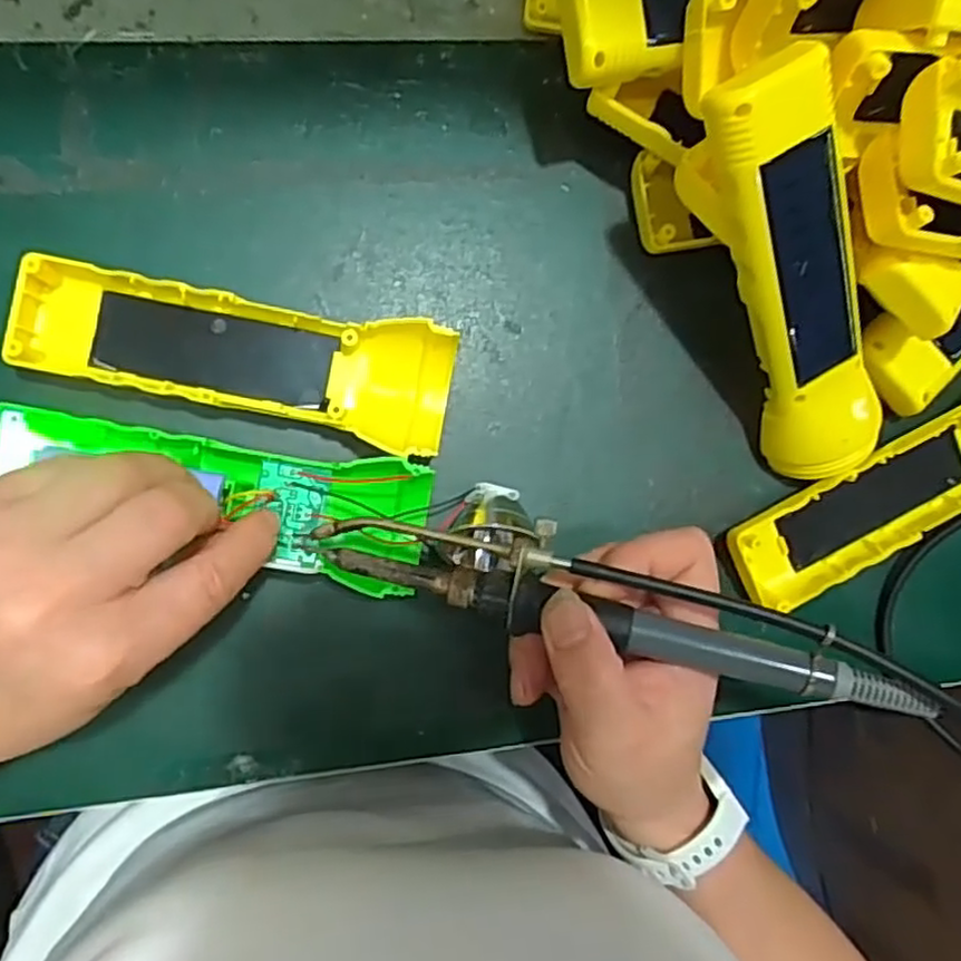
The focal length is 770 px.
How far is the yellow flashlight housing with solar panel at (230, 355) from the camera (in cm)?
29.8
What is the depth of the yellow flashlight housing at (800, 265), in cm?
28.8
